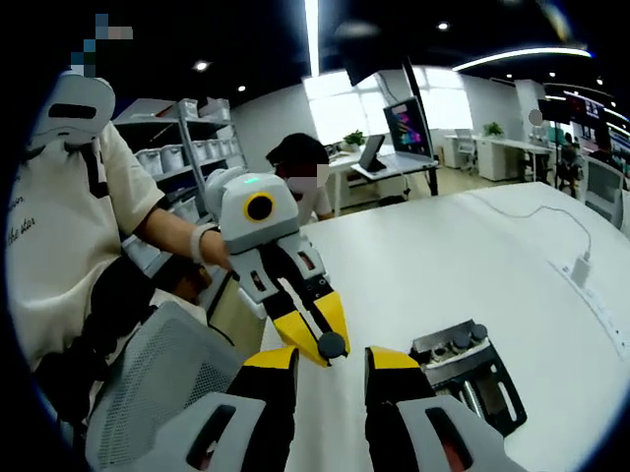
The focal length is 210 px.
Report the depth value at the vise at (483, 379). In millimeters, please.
139 mm

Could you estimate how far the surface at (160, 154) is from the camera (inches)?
47.9 in

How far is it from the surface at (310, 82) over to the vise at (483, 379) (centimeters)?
472.3 cm

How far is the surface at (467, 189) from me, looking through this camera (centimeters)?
251.2 cm

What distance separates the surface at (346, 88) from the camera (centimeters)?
326.2 cm

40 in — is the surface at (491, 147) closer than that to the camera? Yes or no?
no

